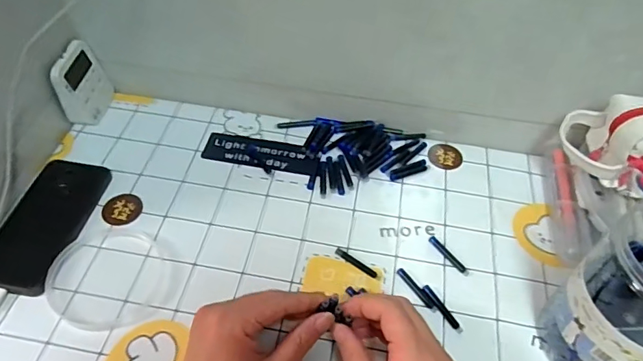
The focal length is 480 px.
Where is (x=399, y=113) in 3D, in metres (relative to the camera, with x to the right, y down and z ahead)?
(0.095, -0.081, 0.590)

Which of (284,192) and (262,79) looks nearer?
(284,192)

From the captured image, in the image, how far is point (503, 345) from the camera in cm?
43.3

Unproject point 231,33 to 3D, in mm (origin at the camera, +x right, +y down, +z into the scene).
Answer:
(-104, -170, 559)

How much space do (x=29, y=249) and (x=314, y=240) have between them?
27.1 centimetres

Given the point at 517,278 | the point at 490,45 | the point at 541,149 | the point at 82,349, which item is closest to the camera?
the point at 82,349

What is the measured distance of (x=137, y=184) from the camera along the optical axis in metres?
0.53

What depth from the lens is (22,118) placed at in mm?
509

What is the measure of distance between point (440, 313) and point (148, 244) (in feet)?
0.95

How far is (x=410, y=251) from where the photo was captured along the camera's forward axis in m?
0.49

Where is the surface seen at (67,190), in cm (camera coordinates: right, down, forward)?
(-26.8, 1.1, 50.9)

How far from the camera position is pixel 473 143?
1.963 feet

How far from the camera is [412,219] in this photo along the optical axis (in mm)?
518

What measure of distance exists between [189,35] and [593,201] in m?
0.48

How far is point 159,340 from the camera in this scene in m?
0.42

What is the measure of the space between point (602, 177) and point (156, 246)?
454 millimetres

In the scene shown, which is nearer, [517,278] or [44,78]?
[517,278]

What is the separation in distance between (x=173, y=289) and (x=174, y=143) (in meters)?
0.20

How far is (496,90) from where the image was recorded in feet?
1.83

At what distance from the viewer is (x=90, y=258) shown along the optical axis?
467 millimetres

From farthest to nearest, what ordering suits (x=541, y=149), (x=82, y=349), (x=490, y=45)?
(x=541, y=149), (x=490, y=45), (x=82, y=349)

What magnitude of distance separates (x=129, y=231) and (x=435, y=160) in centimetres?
35.0
